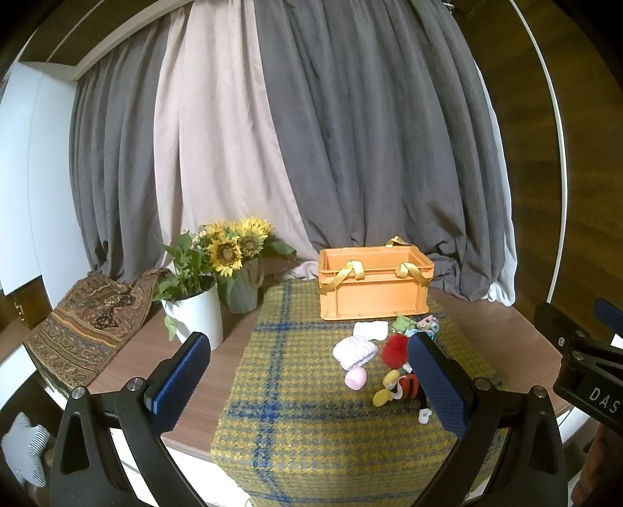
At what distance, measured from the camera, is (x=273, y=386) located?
398mm

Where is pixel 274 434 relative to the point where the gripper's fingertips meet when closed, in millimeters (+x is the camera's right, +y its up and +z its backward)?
(-53, -224, -165)

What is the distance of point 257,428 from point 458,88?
897 millimetres

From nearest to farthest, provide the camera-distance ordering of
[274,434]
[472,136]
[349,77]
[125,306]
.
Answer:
[274,434] < [472,136] < [349,77] < [125,306]

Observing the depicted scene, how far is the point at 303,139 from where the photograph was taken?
2.085ft

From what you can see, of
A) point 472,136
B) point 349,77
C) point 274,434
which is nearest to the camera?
point 274,434

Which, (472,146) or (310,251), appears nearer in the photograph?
(472,146)

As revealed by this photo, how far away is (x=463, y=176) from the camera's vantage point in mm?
539

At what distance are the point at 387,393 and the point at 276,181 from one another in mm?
676

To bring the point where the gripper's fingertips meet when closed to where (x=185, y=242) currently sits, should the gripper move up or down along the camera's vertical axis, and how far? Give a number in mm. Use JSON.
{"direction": "up", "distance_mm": 85}

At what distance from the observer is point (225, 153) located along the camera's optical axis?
674 millimetres

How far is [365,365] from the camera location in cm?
43.4

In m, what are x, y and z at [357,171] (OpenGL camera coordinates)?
(0.148, 0.281, -0.680)

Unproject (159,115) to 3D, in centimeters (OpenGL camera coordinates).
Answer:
(-53.0, 52.7, -59.9)

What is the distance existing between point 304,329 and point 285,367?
13.9 cm

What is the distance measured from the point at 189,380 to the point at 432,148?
722 mm

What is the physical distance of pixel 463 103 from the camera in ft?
1.426

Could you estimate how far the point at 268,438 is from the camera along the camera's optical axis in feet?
0.947

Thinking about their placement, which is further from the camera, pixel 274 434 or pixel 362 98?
pixel 362 98

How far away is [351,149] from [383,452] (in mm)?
726

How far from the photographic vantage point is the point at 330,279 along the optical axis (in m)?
0.553

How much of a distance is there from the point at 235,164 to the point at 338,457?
77.8 centimetres

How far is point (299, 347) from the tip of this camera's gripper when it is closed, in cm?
40.7

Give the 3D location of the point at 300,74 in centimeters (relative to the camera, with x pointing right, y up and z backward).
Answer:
(-2.5, 55.8, -54.0)

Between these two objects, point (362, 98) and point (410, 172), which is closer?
point (362, 98)

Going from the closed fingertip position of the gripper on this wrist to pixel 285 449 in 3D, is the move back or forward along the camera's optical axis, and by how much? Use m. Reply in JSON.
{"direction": "forward", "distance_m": 0.139}

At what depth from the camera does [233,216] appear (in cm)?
73.7
